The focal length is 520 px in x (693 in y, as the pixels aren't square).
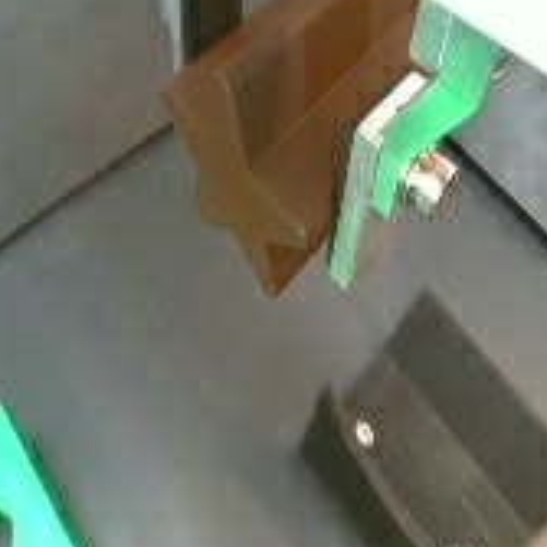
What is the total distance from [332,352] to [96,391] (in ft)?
0.505

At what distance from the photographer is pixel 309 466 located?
31.2 cm

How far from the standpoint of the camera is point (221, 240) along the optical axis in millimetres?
370

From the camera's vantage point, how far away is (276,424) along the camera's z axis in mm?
321

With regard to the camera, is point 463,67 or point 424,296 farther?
point 424,296

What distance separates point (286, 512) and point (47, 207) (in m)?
0.227

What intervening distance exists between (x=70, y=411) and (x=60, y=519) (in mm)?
73

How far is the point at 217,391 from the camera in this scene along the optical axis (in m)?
0.325

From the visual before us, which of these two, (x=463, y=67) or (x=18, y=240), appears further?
(x=18, y=240)

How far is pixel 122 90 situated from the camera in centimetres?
37.5

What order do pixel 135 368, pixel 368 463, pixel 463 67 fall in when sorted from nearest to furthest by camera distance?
pixel 463 67 < pixel 368 463 < pixel 135 368

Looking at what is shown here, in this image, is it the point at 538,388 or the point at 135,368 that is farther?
the point at 538,388

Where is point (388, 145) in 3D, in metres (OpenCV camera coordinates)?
(0.023, -0.020, 0.106)

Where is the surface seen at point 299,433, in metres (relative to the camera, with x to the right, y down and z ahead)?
(0.016, 0.075, 0.320)

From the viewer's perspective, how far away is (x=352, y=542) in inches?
11.74

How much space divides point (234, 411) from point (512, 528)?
171 millimetres

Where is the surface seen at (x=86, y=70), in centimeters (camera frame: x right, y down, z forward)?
(-13.3, -10.9, 35.8)

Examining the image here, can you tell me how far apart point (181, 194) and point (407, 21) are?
252 mm

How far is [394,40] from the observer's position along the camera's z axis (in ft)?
0.497

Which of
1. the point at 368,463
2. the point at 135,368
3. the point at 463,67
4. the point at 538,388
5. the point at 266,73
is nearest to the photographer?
the point at 463,67

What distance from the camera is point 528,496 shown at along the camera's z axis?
0.304 metres

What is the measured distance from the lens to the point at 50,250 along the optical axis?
0.351m

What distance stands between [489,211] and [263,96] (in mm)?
323
